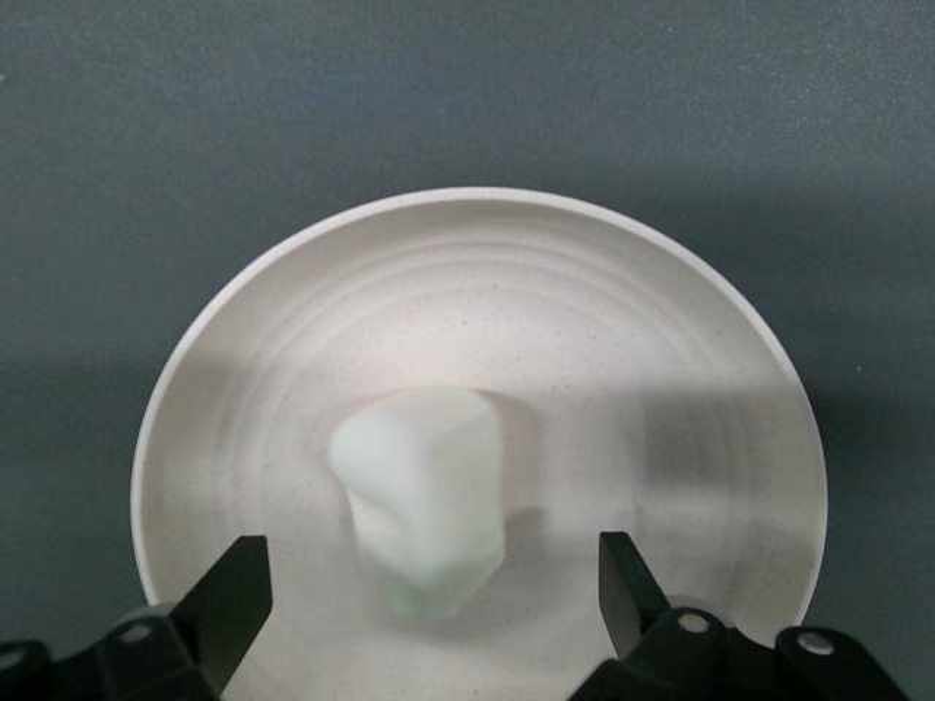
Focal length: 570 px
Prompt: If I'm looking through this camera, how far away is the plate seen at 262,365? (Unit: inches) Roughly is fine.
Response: roughly 7 inches

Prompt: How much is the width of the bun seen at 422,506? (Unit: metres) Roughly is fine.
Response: roughly 0.05 metres

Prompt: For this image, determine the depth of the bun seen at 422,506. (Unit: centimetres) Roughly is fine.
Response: roughly 18 centimetres

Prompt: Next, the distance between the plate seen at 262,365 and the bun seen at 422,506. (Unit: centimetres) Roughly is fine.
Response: roughly 7 centimetres

